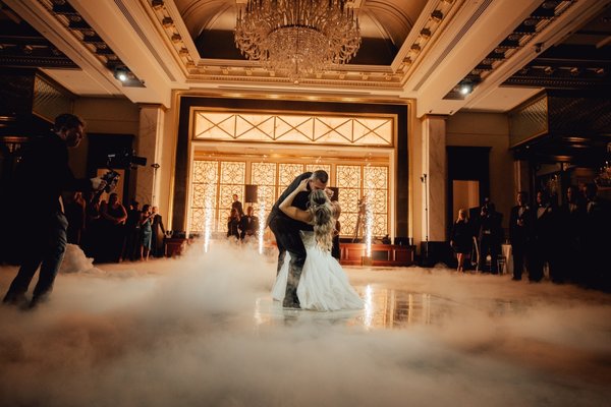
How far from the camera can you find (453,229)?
825cm

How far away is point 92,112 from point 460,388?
11.7 metres

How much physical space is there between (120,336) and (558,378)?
2324 mm

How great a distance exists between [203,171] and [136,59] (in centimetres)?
491

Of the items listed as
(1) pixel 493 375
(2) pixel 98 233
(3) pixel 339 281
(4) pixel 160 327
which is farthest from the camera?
(2) pixel 98 233

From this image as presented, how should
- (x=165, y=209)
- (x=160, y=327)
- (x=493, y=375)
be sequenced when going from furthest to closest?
(x=165, y=209) > (x=160, y=327) > (x=493, y=375)

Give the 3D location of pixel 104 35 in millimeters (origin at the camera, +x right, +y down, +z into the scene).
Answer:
(-3506, -2938, 6582)

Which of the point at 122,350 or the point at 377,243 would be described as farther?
the point at 377,243

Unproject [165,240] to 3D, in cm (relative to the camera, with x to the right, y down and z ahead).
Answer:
(-351, 93, 948)

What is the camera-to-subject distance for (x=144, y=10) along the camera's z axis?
681 centimetres

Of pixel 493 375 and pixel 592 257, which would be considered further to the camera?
pixel 592 257

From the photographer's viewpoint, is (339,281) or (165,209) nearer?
(339,281)

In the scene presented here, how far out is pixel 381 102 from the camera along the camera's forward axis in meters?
10.2

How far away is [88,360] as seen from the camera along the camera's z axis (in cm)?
176

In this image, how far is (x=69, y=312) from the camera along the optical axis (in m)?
2.73

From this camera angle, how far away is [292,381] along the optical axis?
161 centimetres

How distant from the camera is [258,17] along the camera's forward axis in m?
5.81

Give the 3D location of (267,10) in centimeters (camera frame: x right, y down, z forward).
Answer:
(-58, -293, 573)

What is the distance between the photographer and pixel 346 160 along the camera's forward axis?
40.5 ft

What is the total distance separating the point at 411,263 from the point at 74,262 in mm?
7467

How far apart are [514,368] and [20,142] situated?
11.6m

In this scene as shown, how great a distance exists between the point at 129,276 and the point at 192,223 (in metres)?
6.40

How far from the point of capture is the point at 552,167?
428 inches
